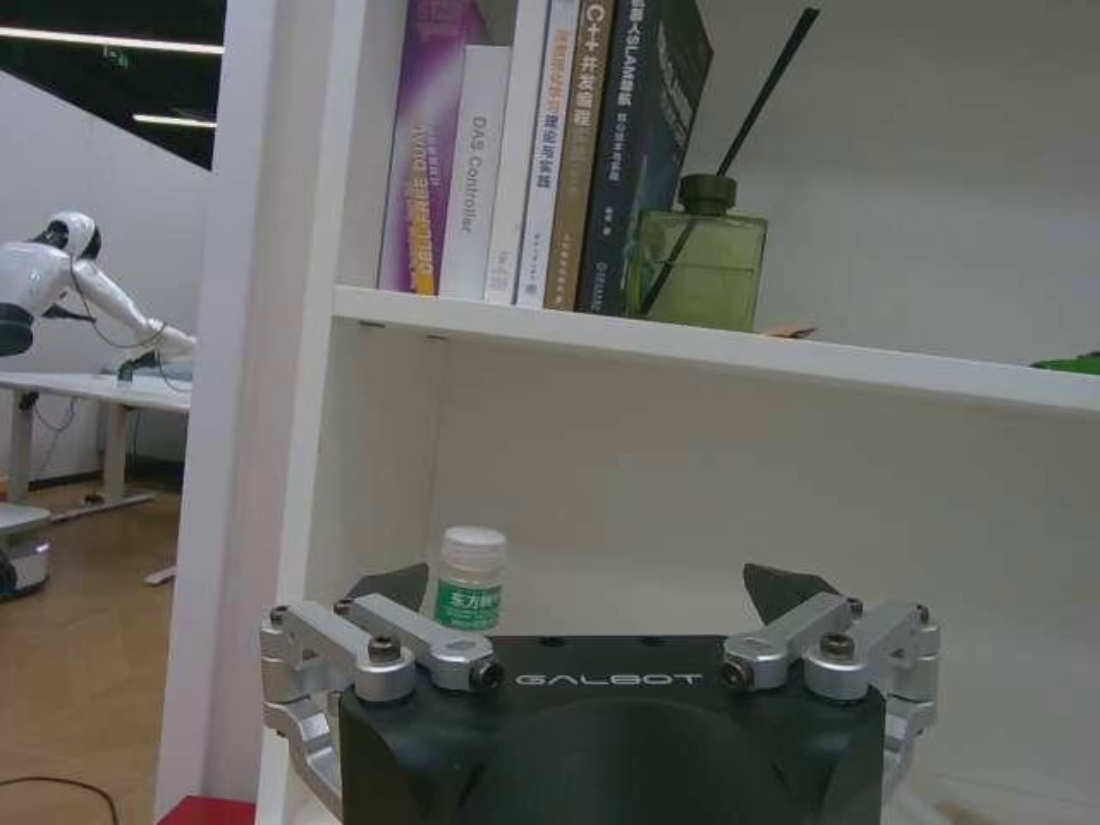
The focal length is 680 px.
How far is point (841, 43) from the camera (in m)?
0.572
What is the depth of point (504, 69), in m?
0.434
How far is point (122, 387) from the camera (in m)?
2.968
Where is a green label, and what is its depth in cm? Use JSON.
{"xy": [464, 609], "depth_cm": 41.5}
